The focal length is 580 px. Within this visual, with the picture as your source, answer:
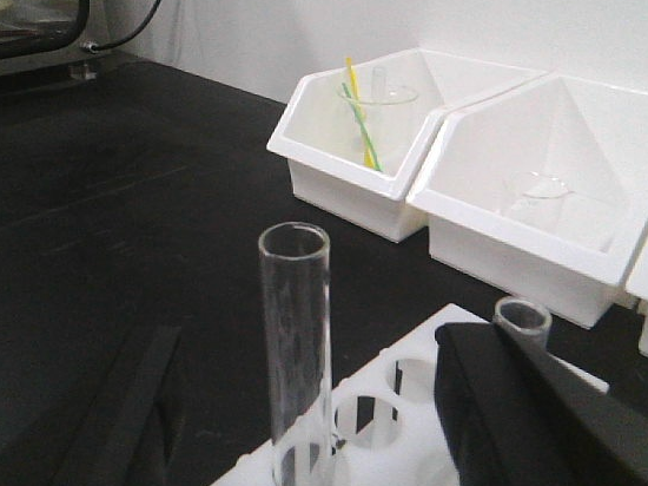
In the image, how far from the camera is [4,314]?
43.3cm

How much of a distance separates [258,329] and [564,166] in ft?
1.159

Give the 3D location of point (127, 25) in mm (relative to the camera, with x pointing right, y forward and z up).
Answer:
(-358, 1045, 398)

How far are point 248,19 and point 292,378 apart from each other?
2.619ft

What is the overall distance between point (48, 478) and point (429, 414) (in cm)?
18.2

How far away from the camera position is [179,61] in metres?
1.004

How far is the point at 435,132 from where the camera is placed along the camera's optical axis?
0.456 metres

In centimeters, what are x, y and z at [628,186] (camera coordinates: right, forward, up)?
(28.5, 55.4, 5.3)

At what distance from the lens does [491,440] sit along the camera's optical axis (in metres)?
0.083

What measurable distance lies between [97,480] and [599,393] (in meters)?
0.068

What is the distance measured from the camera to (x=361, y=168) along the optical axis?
0.478 metres

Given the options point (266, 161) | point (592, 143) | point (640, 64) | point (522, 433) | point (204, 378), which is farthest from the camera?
point (266, 161)

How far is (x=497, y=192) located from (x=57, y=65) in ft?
2.349

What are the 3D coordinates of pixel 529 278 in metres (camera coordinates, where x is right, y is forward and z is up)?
(0.144, 0.417, -0.025)

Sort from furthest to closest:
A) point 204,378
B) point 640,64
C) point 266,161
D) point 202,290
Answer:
point 266,161
point 640,64
point 202,290
point 204,378

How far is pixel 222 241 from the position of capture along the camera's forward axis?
0.530 m

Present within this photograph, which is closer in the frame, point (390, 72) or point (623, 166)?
point (623, 166)

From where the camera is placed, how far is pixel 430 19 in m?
0.646

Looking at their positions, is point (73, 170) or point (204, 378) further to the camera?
point (73, 170)

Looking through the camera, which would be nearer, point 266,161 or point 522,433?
point 522,433

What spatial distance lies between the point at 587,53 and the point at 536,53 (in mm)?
49

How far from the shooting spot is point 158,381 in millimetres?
94

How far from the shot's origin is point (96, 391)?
0.091 metres
